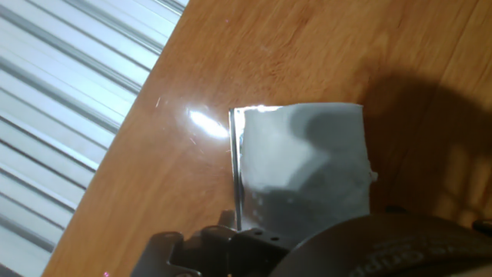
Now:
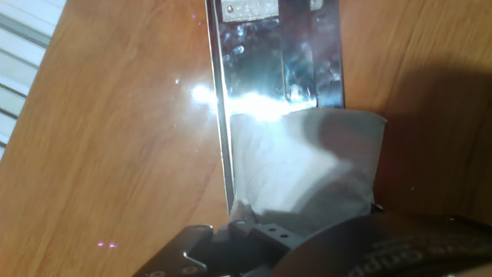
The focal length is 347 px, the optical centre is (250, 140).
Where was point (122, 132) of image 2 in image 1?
[173, 207]
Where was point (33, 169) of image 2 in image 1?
[95, 232]
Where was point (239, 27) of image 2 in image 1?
hidden
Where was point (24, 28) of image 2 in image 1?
[100, 116]
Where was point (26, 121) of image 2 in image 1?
[94, 192]
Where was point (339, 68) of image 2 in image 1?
hidden
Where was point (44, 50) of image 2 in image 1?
[114, 136]
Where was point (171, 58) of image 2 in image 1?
[218, 152]
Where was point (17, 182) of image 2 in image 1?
[80, 241]
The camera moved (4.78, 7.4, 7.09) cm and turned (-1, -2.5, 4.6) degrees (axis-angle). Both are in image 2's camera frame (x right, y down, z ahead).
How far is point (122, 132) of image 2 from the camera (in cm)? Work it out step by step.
In image 1: (173, 207)
Lens distortion: small
With the camera's turn undone = (173, 207) rotated by (1, 2.5, -4.6) degrees = (194, 205)
Shift in y = 205 - 132 = 73 px
Pixels from centre = 205 - 140 = 65 px
Depth = (focal length * move down - pixels from centre * move ahead) / shift = (347 * 7.4 - 65 * 7.09) / 73 = (2567.8 - 460.85) / 73 = 2106.95 / 73 = 28.9 cm
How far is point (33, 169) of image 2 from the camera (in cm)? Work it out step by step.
In image 1: (95, 232)
Lens distortion: small
With the camera's turn undone = (95, 232) rotated by (1, 2.5, -4.6) degrees = (121, 235)
Shift in x = 121 - 33 = 88 px
Pixels from centre = 121 - 250 = -129 px
Depth = (focal length * move right - pixels from centre * move ahead) / shift = (347 * 4.78 - (-129) * 7.09) / 88 = (1658.66 - (-914.61)) / 88 = 2573.27 / 88 = 29.2 cm
